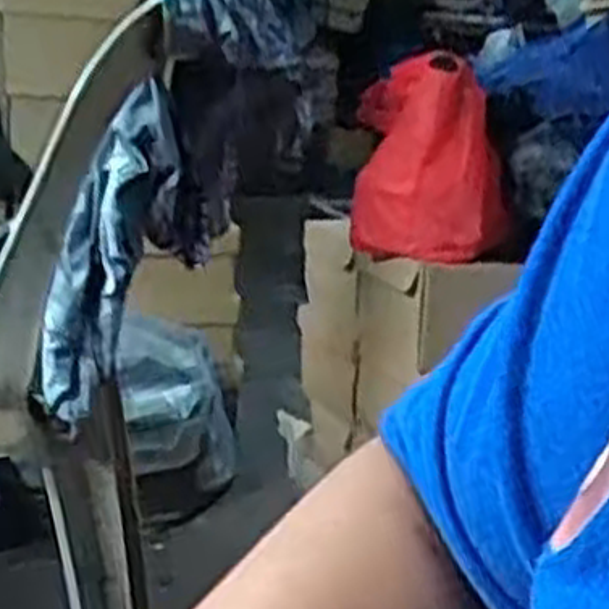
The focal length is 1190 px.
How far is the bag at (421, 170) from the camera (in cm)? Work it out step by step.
Edge pixels: (433, 50), (433, 263)
Real span ≈ 21.1 cm
Span in pixels = 263 - 50 = 213 px
Depth = focal length * real span / span in pixels = 1190 * 21.1 / 213 = 117.9 cm
